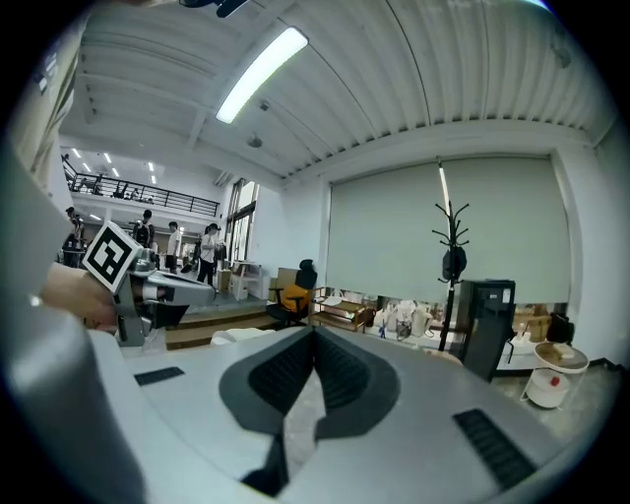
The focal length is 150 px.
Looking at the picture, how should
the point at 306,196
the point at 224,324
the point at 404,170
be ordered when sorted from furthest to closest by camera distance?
1. the point at 306,196
2. the point at 224,324
3. the point at 404,170

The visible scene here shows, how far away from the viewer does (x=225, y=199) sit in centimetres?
692.9

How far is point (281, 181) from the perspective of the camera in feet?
10.294

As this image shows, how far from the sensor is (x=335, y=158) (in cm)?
225.0

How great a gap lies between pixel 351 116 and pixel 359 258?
6.427 ft

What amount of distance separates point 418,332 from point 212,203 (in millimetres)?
9561

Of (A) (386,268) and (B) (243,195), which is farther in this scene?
(B) (243,195)

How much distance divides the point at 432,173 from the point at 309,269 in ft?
7.525

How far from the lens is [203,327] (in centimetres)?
170.7

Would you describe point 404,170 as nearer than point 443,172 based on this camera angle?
No

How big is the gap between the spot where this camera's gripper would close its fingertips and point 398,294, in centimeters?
201.9

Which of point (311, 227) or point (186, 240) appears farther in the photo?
point (186, 240)

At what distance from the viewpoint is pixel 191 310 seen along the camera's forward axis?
6.311 ft

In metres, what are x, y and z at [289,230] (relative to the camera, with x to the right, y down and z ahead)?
(-0.561, -0.451, 2.935)

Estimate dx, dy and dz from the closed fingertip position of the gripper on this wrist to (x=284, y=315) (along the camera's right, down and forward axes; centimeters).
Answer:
(-43.3, 78.4, 177.7)

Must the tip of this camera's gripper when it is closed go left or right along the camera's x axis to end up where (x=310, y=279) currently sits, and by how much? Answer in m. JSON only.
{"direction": "left", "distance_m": 0.104}

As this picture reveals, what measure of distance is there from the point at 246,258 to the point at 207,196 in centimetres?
523.4

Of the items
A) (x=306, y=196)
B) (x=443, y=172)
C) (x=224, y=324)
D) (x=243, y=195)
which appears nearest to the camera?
(x=443, y=172)

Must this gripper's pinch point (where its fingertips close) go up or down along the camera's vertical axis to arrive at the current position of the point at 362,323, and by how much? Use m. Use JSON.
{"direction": "down", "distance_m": 0.782}

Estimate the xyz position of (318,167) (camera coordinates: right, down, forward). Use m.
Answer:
(0.012, -1.551, 2.474)

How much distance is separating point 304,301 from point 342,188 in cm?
199.1

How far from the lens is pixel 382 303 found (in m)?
1.896

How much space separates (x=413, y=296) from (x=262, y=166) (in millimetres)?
3466

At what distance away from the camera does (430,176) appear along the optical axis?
5.197ft

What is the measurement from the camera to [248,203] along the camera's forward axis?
529.0 cm

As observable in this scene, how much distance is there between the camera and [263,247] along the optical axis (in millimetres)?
3540

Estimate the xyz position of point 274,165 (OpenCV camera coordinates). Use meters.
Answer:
(-0.876, -1.758, 2.669)
